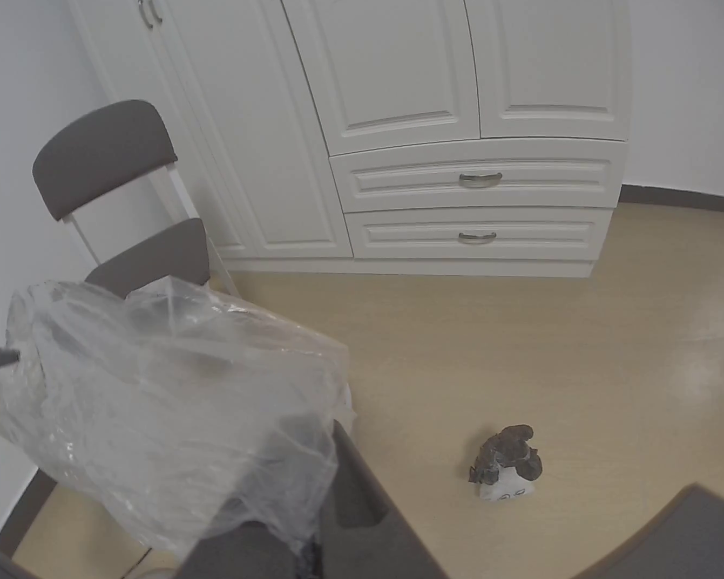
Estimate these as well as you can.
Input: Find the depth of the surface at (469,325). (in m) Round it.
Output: about 0.79 metres
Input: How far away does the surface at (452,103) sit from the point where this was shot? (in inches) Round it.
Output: about 23 inches
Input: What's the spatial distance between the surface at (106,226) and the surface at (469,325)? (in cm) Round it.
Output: about 144 centimetres
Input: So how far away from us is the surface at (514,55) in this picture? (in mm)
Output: about 470 millimetres
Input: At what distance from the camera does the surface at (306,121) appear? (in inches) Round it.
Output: about 26 inches
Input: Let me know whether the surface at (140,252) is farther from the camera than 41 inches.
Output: nope
